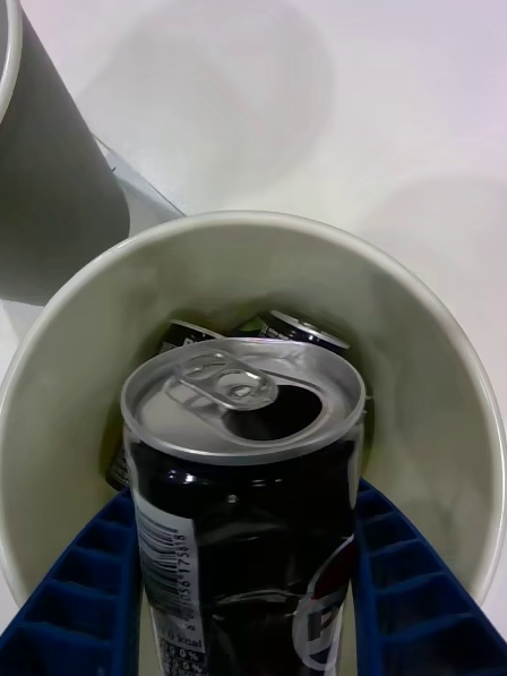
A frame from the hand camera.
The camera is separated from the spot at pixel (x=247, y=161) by 16.8 inches.
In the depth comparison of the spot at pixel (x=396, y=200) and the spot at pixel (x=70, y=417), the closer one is the spot at pixel (x=70, y=417).
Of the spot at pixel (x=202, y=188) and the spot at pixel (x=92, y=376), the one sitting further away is the spot at pixel (x=202, y=188).
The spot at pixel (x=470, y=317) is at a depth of 15.3 inches.
